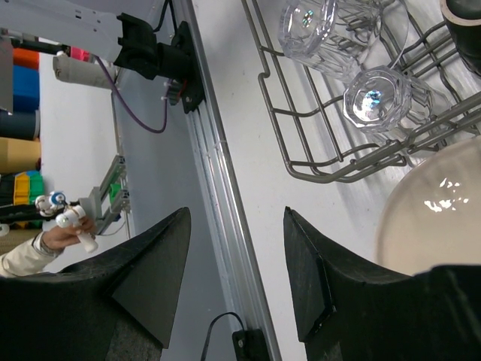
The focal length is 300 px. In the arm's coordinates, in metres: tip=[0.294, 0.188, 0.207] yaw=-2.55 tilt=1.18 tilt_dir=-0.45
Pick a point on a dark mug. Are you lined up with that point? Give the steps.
Dark mug: at (461, 14)
Spot straight below the gripper: (404, 205)
Gap right in the image ≈ 0.070 m
Gap up in the image ≈ 0.112 m
Image right, in the arm's axes = (cos(yaw), sin(yaw)) = (cos(-2.55), sin(-2.55)) = (-0.830, -0.558)
Image up, in the arm's axes = (-sin(yaw), cos(yaw)) = (0.558, -0.830)
Move = gap right × image right + gap up × image up = 0.070 × (-0.830, -0.558) + 0.112 × (0.558, -0.830) = (0.004, -0.132) m
New position = tip + move = (0.294, 0.188) + (0.004, -0.132) = (0.298, 0.056) m
Length of the move = √(0.004² + (-0.132)²) = 0.132 m
Lined up (within 0.02 m)? 0.132 ≥ 0.02, so no
